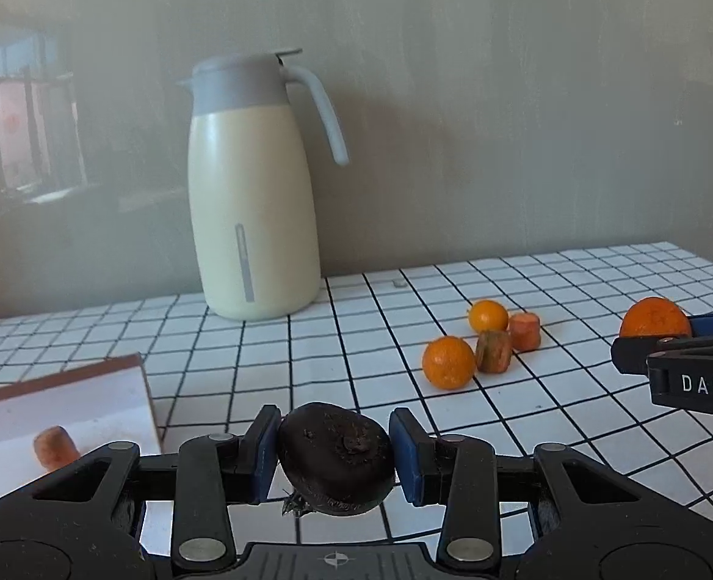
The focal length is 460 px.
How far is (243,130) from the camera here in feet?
1.362

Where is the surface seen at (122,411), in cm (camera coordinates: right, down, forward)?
(-18.7, 9.6, 32.2)

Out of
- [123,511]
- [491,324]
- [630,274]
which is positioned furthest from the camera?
[630,274]

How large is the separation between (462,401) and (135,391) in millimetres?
253

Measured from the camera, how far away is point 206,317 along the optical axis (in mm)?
497

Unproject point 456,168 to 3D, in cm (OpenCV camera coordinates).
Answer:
(13.5, -16.2, 58.8)

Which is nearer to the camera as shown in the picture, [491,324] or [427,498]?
[427,498]

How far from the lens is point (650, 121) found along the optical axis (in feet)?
1.963

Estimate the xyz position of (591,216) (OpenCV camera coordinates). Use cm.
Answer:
(36.4, -11.7, 63.6)

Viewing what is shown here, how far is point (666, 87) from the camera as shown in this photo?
1.908 ft

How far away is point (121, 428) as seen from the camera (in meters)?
0.304

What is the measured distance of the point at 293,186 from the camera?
45.5 centimetres

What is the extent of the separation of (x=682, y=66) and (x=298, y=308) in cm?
75.7

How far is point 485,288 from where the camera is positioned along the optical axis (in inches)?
20.47

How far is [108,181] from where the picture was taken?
52.8cm

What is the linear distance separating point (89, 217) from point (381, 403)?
468mm

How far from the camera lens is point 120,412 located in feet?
1.052

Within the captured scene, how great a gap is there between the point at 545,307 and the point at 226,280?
1.108 feet

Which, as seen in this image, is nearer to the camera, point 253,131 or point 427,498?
point 427,498

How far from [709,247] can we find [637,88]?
34.9 centimetres

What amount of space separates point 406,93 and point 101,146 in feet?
1.322

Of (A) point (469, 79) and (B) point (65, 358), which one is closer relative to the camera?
(B) point (65, 358)

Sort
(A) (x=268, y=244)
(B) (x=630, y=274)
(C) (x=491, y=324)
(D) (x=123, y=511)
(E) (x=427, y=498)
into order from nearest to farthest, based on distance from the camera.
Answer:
(D) (x=123, y=511) < (E) (x=427, y=498) < (C) (x=491, y=324) < (A) (x=268, y=244) < (B) (x=630, y=274)
